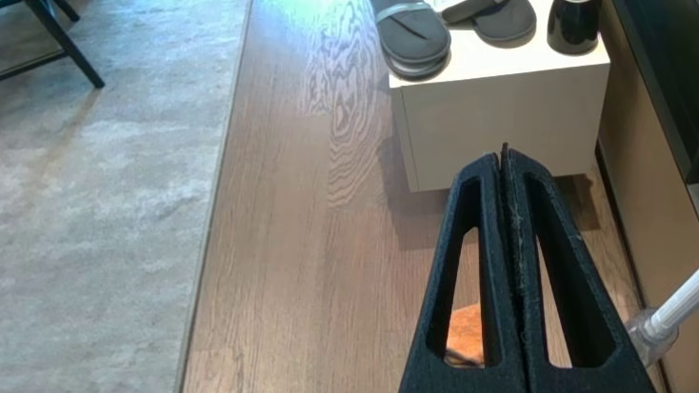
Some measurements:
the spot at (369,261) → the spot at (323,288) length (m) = 0.1
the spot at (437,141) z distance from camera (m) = 1.2
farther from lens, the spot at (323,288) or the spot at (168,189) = spot at (168,189)
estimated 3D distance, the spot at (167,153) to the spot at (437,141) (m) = 0.8
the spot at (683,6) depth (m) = 0.8
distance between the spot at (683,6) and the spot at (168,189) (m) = 1.2
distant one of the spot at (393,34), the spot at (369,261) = spot at (369,261)
